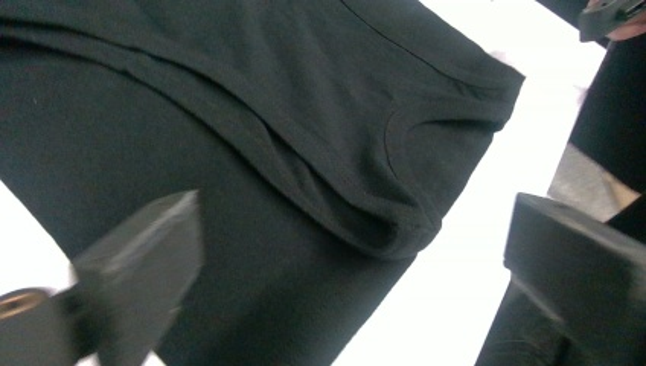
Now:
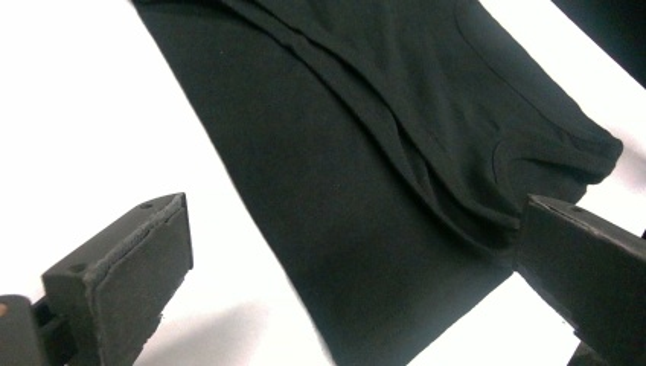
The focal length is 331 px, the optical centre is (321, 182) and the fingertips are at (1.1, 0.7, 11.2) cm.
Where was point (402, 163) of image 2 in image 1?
[276, 173]
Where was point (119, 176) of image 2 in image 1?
out of view
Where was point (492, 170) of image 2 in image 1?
[384, 149]
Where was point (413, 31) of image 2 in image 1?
[280, 11]
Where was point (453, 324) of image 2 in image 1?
[353, 336]
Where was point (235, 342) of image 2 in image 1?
out of view
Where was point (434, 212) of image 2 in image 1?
[317, 221]
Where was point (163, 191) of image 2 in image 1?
out of view
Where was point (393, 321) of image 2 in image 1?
[283, 356]
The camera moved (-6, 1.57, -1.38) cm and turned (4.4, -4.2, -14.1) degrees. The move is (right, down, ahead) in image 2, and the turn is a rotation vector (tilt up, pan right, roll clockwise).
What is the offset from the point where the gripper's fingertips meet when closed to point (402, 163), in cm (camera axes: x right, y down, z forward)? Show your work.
Same point in image 1: (276, 173)
Lens distortion: small
Without the rotation = (276, 173) rotated by (-4.4, 4.2, 14.1) degrees = (301, 191)
Shift in x = 301 − 402 = -101 px
Pixels from centre = 301 − 321 = -20 px
Depth = (focal length × move right − pixels from centre × move ahead) / shift = (331 × (-6) − (-20) × (-1.38)) / (-101) = (-1986 − 27.6) / (-101) = -2013.6 / (-101) = 19.9 cm
Right of the camera = (x − centre x) × depth / focal length = (402 − 321) × 19.9 / 331 = 4.9 cm
Down from the camera = (y − centre y) × depth / focal length = (163 − 182) × 19.9 / 331 = -1.1 cm
From the fingertips = (right, down, depth) − fingertips = (4.9, -1.1, 19.9) − (1.1, 0.7, 11.2) = (3.8, -1.8, 8.7) cm
Is that point where the fingertips would close? no
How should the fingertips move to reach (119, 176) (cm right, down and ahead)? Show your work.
Same point in image 1: out of view, so can't triangulate
Depth ≈ 13.5 cm
Right of the camera = (x − centre x) × depth / focal length = (119 − 321) × 13.5 / 331 = -8.2 cm
Down from the camera = (y − centre y) × depth / focal length = (176 − 182) × 13.5 / 331 = -0.2 cm
From the fingertips = (right, down, depth) − fingertips = (-8.2, -0.2, 13.5) − (1.1, 0.7, 11.2) = (-9.3, -0.9, 2.3) cm
Is that point where the fingertips would close? no
